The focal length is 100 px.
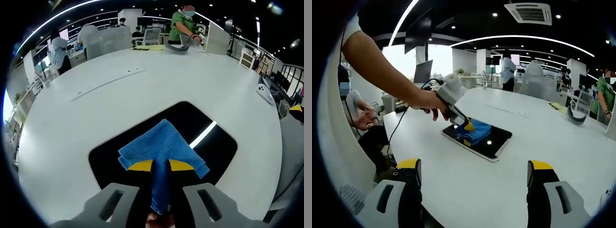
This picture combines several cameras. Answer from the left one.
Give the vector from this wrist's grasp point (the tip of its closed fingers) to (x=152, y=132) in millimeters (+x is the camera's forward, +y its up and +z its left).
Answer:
(12, 28, 5)

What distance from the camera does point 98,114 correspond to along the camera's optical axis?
0.195 m

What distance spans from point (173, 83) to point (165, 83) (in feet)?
0.078

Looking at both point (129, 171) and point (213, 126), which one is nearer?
point (129, 171)

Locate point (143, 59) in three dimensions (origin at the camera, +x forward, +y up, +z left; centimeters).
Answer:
(45.2, 28.8, 7.4)

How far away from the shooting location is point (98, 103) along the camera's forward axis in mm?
221

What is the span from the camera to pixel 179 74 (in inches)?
12.91

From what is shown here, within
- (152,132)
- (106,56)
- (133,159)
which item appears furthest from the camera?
(106,56)

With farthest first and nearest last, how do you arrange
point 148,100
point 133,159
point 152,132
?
point 148,100 → point 152,132 → point 133,159

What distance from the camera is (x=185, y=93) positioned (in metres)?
0.249

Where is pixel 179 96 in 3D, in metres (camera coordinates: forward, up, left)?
(0.239, 0.048, -0.054)

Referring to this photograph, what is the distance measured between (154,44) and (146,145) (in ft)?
9.243

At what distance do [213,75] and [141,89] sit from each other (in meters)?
0.311

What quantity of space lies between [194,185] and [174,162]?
4.2 centimetres

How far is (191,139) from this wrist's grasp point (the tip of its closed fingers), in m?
0.067

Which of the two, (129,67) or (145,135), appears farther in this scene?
(129,67)

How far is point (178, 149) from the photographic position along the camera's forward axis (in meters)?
0.126

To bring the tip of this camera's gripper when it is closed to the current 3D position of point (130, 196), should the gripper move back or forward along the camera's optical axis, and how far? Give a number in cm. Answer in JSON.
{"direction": "back", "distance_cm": 7.5}

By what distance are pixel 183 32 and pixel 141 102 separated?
4.608ft

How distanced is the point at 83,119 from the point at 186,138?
0.221 m

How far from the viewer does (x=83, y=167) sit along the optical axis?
117mm

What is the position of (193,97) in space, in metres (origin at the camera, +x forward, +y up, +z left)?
(0.240, 0.048, -0.089)

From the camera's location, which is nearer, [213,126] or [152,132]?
[152,132]

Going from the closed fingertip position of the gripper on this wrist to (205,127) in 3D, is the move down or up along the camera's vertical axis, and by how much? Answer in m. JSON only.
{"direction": "up", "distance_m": 0.029}

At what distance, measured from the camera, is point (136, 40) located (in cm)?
213.0

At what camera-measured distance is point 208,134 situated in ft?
0.531

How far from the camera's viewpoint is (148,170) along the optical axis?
8.6cm
